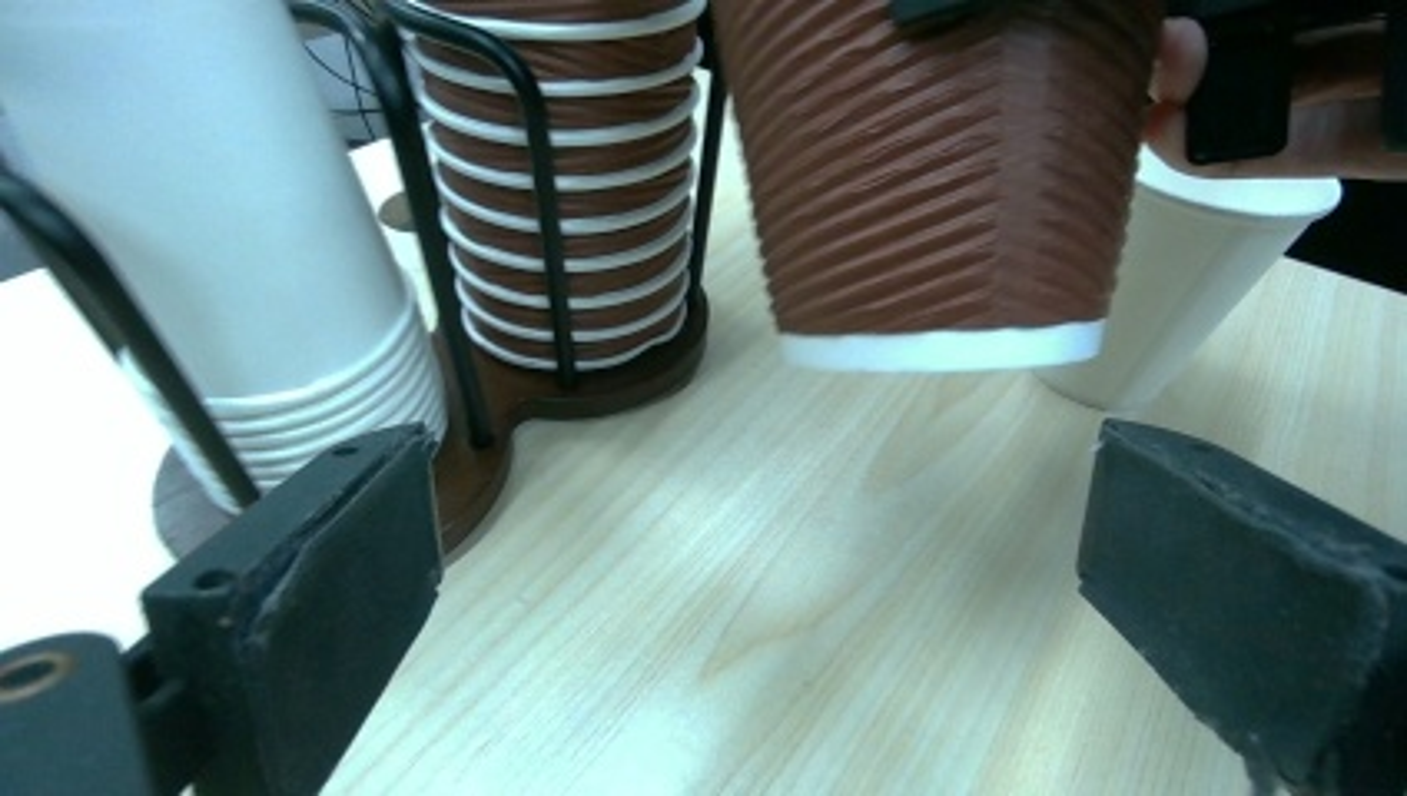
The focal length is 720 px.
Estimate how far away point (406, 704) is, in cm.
18.6
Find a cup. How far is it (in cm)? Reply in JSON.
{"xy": [940, 140], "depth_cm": 10.8}
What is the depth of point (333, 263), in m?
0.174
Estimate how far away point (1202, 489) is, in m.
0.072
